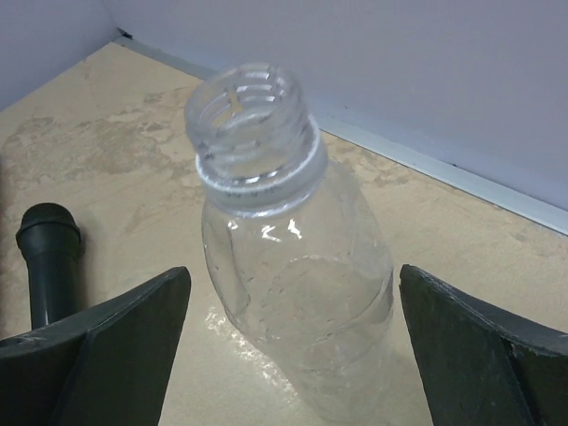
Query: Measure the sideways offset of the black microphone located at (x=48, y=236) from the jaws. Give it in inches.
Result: left by 8 inches
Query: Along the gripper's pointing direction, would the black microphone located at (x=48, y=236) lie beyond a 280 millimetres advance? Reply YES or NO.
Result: NO
